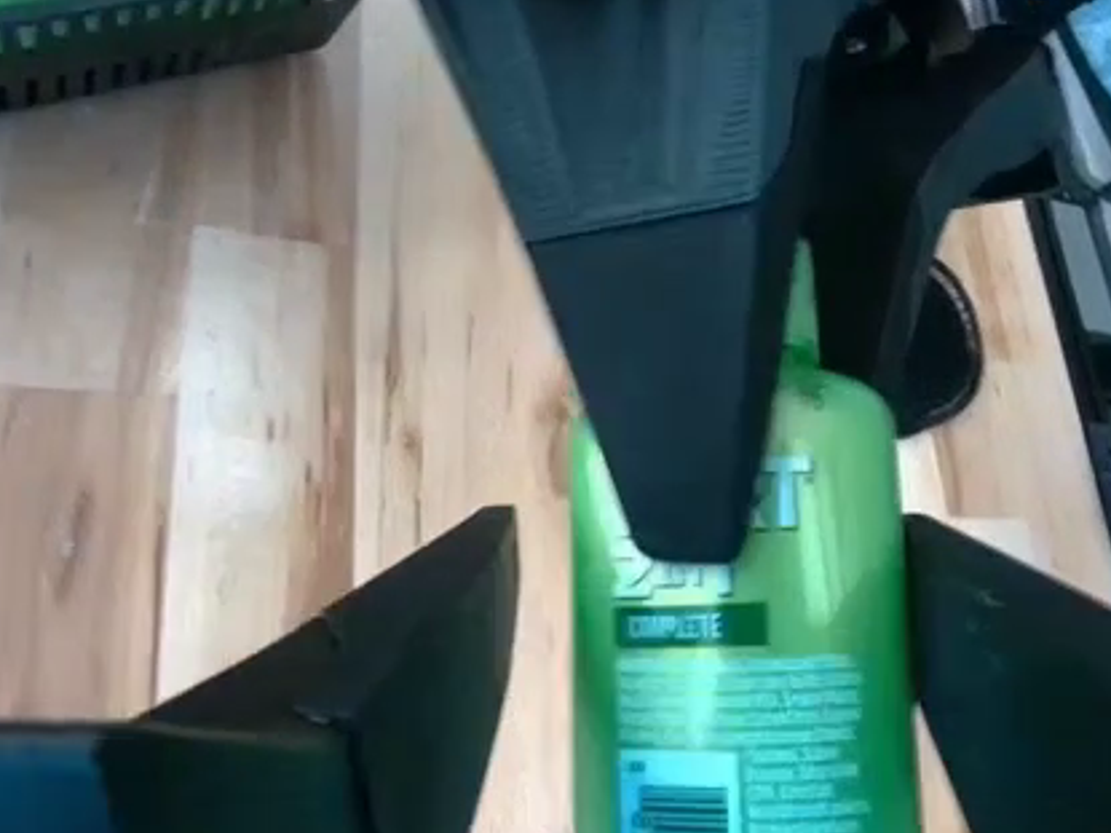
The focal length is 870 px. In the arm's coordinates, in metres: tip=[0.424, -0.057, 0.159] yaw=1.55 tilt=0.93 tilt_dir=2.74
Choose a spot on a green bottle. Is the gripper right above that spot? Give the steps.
Green bottle: pixel (742, 625)
Going straight down, the gripper lands at: (706, 566)
Offset right in the image ≈ -0.006 m (measured in the arm's xy plane; from this camera angle, the point appears right of the landing spot)
Offset up in the image ≈ -0.011 m
Image right, in the arm's axes = (cos(yaw), sin(yaw)) = (cos(1.55), sin(1.55)) = (0.021, 1.000)
Image up, in the arm's axes = (-sin(yaw), cos(yaw)) = (-1.000, 0.021)
Move = offset right × image right + offset up × image up = -0.006 × (0.021, 1.000) + (-0.011) × (-1.000, 0.021) = (0.011, -0.006) m
New position = tip + move = (0.424, -0.057) + (0.011, -0.006) = (0.435, -0.063) m
Length of the move = √(0.011² + (-0.006)²) = 0.013 m
Lined up (within 0.02 m)? 0.013 < 0.02, so yes
